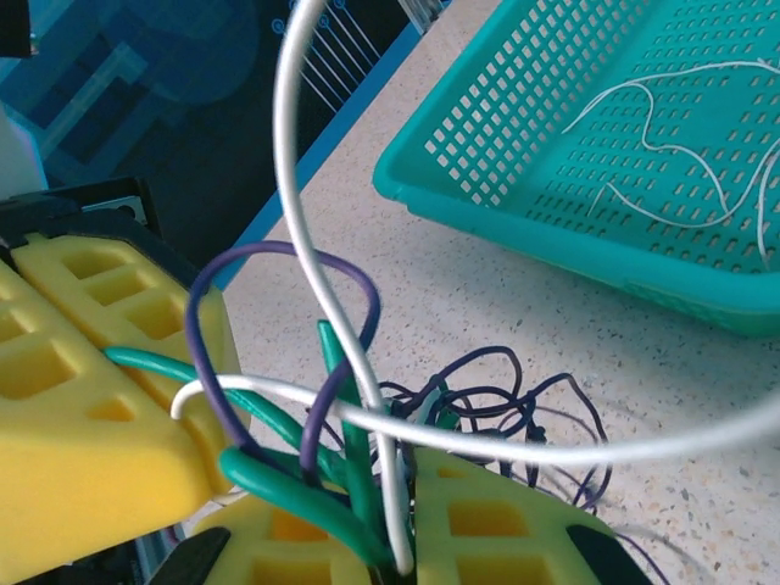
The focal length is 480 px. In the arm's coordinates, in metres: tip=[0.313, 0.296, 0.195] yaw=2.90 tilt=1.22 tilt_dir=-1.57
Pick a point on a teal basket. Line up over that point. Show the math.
Teal basket: pixel (483, 163)
Spot straight below the gripper: (398, 474)
Gap right in the image ~ -0.011 m, after correcting for the viewing angle (in raw pixels, the point is right of the landing spot)
Gap up in the image ~ 0.269 m
Image right, in the arm's axes = (cos(yaw), sin(yaw)) = (cos(2.90), sin(2.90)) = (-0.971, 0.239)
Image up, in the arm's axes = (-sin(yaw), cos(yaw)) = (-0.239, -0.971)
Move = gap right * image right + gap up * image up = -0.011 * (-0.971, 0.239) + 0.269 * (-0.239, -0.971) = (-0.054, -0.264) m
New position = tip + move = (0.313, 0.296) + (-0.054, -0.264) = (0.259, 0.032) m
Distance to move = sqrt((-0.054)**2 + (-0.264)**2) = 0.269 m
Lined up already (within 0.02 m)? 0.269 >= 0.02, so no
